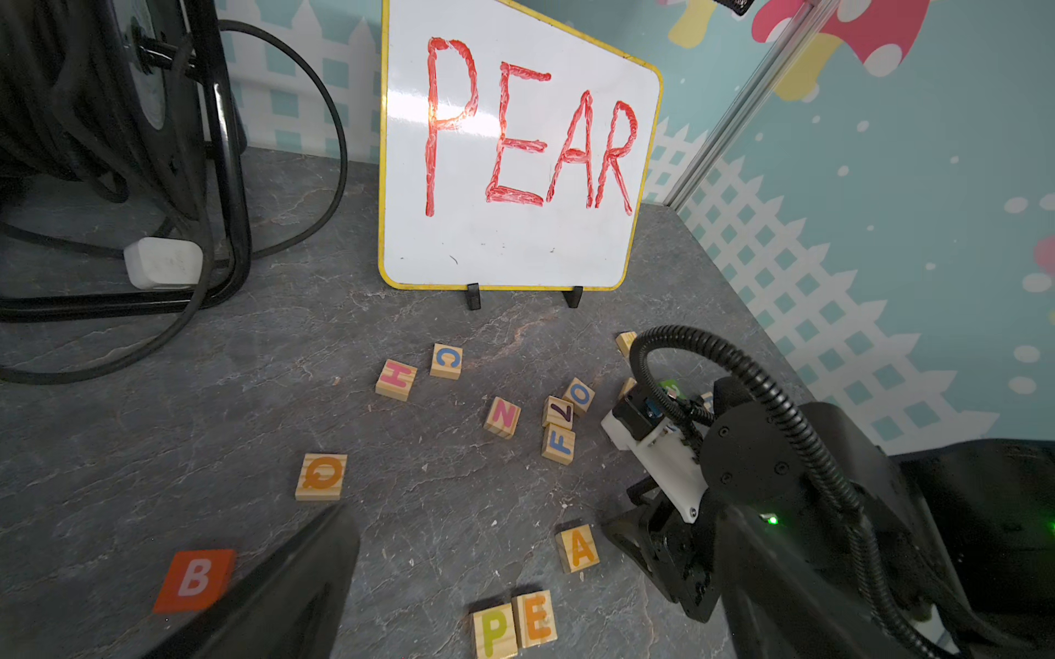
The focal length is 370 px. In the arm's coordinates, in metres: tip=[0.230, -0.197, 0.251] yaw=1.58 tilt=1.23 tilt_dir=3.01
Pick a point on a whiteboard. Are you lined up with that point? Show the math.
Whiteboard: at (496, 234)
Spot straight below the gripper: (404, 623)
Error right in the image ≈ 0.019 m
Error up in the image ≈ 0.337 m
Image right, in the arm's axes = (cos(yaw), sin(yaw)) = (cos(1.58), sin(1.58)) = (-0.009, 1.000)
Image up, in the arm's axes = (-sin(yaw), cos(yaw)) = (-1.000, -0.009)
Move = error right × image right + error up × image up = 0.019 × (-0.009, 1.000) + 0.337 × (-1.000, -0.009) = (-0.337, 0.016) m
Target = tip + move = (0.230, -0.197) + (-0.337, 0.016) = (-0.107, -0.181) m
Length of the move = √((-0.337)² + 0.016²) = 0.337 m
Lined up (within 0.02 m)? 0.337 ≥ 0.02, so no
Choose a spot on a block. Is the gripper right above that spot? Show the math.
Block: at (320, 481)
Spot straight below the gripper: (404, 623)
Error right in the image ≈ -0.081 m
Error up in the image ≈ 0.077 m
Image right, in the arm's axes = (cos(yaw), sin(yaw)) = (cos(1.58), sin(1.58)) = (-0.009, 1.000)
Image up, in the arm's axes = (-sin(yaw), cos(yaw)) = (-1.000, -0.009)
Move = error right × image right + error up × image up = -0.081 × (-0.009, 1.000) + 0.077 × (-1.000, -0.009) = (-0.076, -0.082) m
Target = tip + move = (0.230, -0.197) + (-0.076, -0.082) = (0.154, -0.279) m
Length of the move = √((-0.076)² + (-0.082)²) = 0.112 m
Lined up (within 0.02 m)? 0.112 ≥ 0.02, so no
